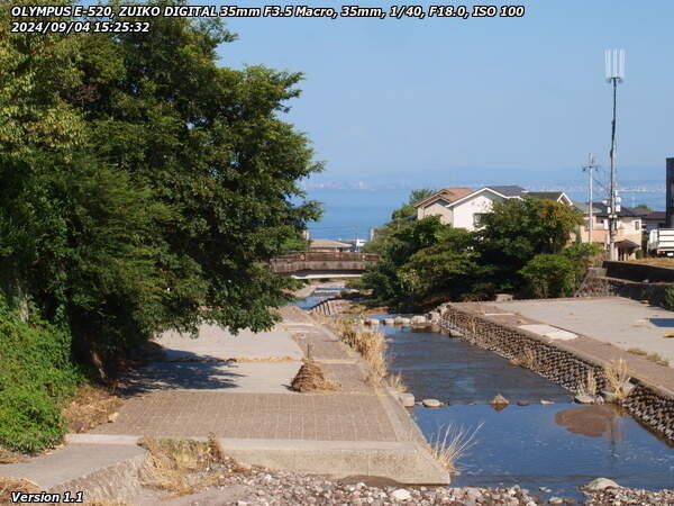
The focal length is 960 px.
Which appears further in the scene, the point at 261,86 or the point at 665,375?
the point at 665,375

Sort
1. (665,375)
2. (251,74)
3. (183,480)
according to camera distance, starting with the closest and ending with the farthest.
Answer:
(183,480) < (251,74) < (665,375)

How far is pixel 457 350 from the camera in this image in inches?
1459

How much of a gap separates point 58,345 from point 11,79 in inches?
203

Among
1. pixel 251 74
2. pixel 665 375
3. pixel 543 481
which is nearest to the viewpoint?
pixel 543 481

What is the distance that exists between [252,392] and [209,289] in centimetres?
268

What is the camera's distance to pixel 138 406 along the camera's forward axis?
19.3 m

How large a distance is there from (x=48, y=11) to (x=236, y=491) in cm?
852

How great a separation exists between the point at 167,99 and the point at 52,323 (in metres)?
5.36

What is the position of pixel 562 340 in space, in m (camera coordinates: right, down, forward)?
(7.90, 3.05, 33.53)

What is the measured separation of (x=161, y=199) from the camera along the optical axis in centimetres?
1922

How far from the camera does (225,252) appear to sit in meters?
20.4

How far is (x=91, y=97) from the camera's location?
1933 cm

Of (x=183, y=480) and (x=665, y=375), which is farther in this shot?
(x=665, y=375)

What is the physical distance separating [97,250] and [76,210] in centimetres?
80

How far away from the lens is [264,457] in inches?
627

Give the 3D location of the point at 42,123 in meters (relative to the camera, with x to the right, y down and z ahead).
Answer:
(-4.99, -2.19, 16.17)

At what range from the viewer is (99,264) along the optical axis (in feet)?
57.0

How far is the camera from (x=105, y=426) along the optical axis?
17203 mm

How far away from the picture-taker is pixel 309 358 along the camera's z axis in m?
22.2

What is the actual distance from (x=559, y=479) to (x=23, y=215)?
34.8 ft

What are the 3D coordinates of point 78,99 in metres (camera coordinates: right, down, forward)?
(-5.19, -3.07, 19.16)

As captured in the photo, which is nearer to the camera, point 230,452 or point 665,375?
point 230,452
